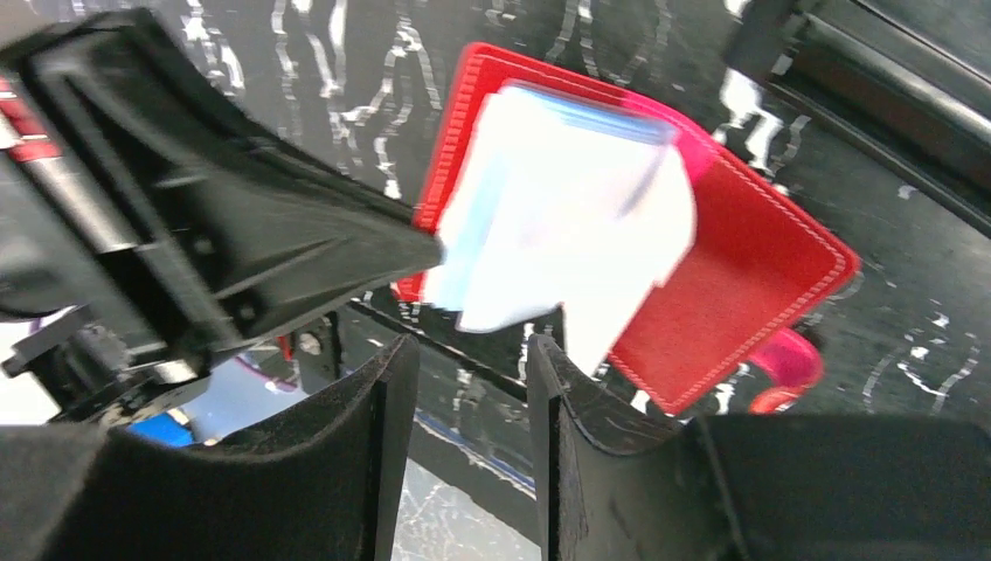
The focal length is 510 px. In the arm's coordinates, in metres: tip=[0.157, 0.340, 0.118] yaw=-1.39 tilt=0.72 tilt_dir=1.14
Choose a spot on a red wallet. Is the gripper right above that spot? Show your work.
Red wallet: pixel (766, 263)
Spot straight below the gripper: (577, 263)
Error right in the image ≈ 0.062 m
Error up in the image ≈ 0.006 m
Image right, in the arm's axes = (cos(yaw), sin(yaw)) = (cos(-1.39), sin(-1.39)) = (0.180, -0.984)
Image up, in the arm's axes = (-sin(yaw), cos(yaw)) = (0.984, 0.180)
Move = error right × image right + error up × image up = 0.062 × (0.180, -0.984) + 0.006 × (0.984, 0.180) = (0.017, -0.060) m
Target = tip + move = (0.157, 0.340) + (0.017, -0.060) = (0.174, 0.280) m
Distance to move = √(0.017² + (-0.060)²) = 0.062 m
Lined up (within 0.02 m)? 0.062 ≥ 0.02, so no
